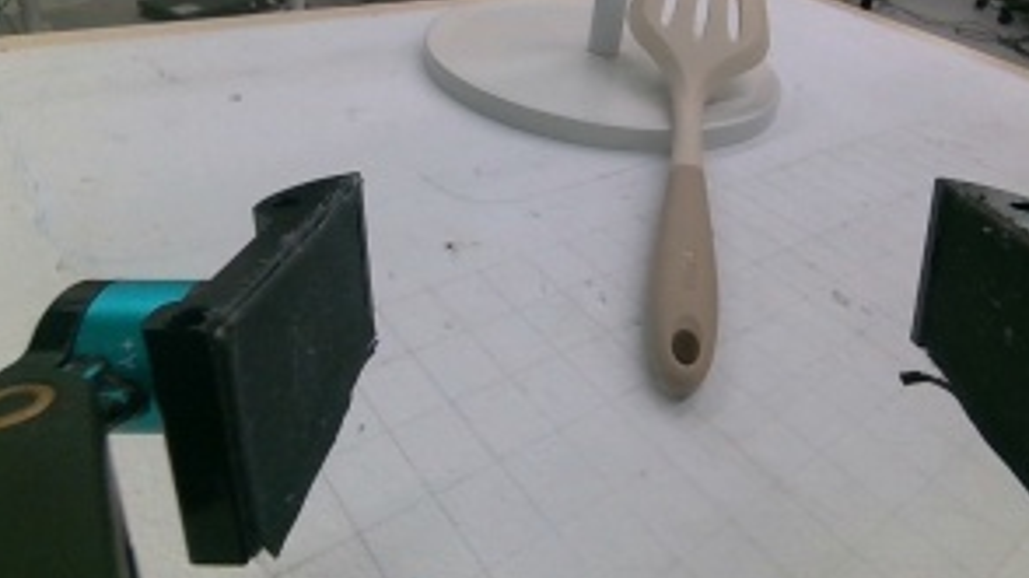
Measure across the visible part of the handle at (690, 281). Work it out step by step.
Real size ≈ 2.1 cm
Edge pixels: (652, 281), (715, 281)
Apparent size = 715 - 652 = 63 px
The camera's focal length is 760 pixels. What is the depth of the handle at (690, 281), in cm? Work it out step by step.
Depth = focal length · real size / apparent size = 760 · 2.1 / 63 = 25.3 cm
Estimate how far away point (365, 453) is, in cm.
19.5
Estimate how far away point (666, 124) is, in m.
0.373
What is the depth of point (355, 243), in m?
0.096
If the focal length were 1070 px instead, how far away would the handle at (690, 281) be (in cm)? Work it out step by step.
Depth = focal length · real size / apparent size = 1070 · 2.1 / 63 = 35.7 cm
